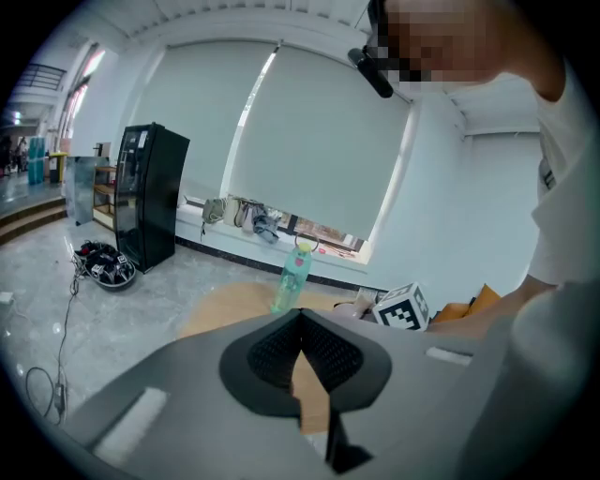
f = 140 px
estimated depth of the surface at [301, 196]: 1.45 m
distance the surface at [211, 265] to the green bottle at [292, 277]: 1.20 m
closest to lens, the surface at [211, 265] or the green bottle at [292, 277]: the green bottle at [292, 277]
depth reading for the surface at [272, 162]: 1.33 m
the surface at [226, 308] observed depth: 0.40 m
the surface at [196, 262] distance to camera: 1.19 m
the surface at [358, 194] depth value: 1.47 m
